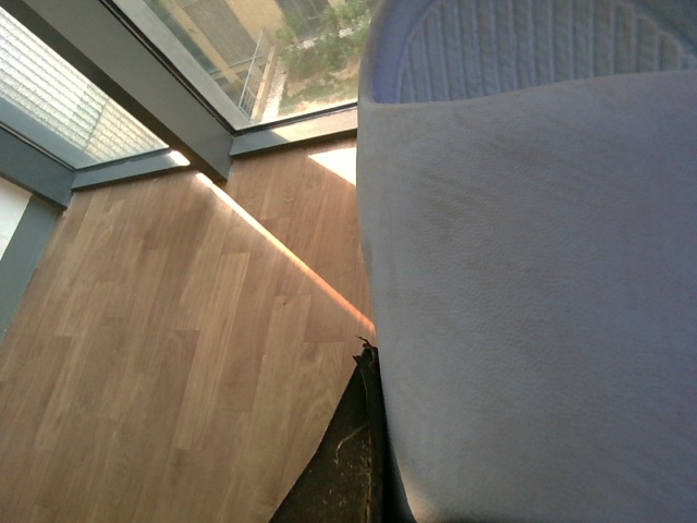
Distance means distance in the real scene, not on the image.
<question>how far away is the point at 64,414 from the point at 396,130
Roughly is fine.</question>
<answer>129 cm.</answer>
<question>What is the distance between the camera and the point at 257,154? Roughly is fine.</question>
<answer>122 cm.</answer>
<question>Distance from camera: which is greater, the point at 198,445 or the point at 419,246?</question>
<answer>The point at 198,445.</answer>
<question>What's the camera's distance to the point at 396,130? Roughly is fine.</question>
<answer>8 cm.</answer>
